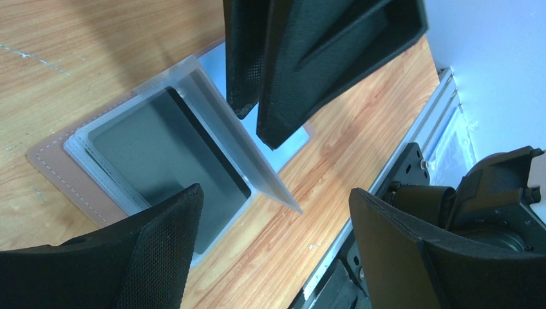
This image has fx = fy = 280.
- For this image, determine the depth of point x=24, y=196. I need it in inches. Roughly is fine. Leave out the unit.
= 5
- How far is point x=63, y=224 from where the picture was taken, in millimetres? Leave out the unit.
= 136
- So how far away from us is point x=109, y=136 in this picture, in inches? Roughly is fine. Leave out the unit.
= 5
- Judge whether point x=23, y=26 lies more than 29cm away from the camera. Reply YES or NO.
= NO.
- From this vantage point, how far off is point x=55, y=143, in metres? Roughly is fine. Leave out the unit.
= 0.13
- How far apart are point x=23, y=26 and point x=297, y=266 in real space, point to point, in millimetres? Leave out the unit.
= 231
